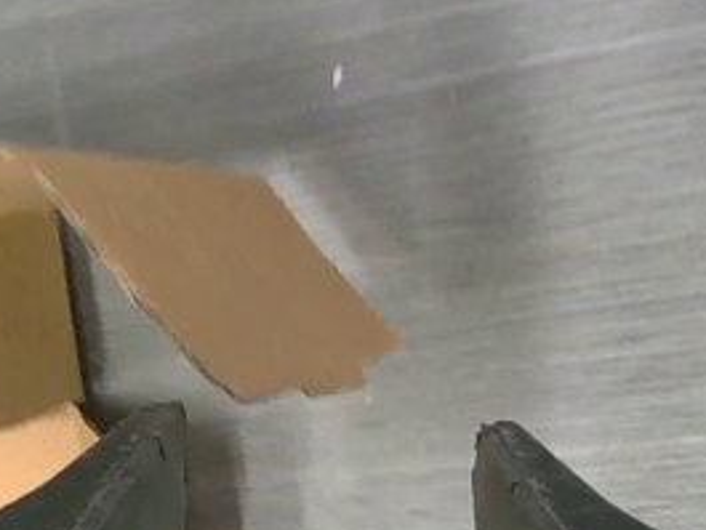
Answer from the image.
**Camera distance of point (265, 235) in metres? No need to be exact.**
Point (265, 235) has a depth from the camera of 0.20 metres.

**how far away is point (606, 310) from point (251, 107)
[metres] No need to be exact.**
In the real scene, point (251, 107) and point (606, 310) are separated by 0.09 metres, point to point.

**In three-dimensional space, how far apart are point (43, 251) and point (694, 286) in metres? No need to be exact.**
The 3D distance between point (43, 251) and point (694, 286) comes to 0.15 metres.

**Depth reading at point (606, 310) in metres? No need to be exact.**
The z-distance from the camera to point (606, 310) is 0.22 metres.

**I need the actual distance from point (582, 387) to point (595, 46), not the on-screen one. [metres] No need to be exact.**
The actual distance between point (582, 387) and point (595, 46) is close to 0.07 metres.

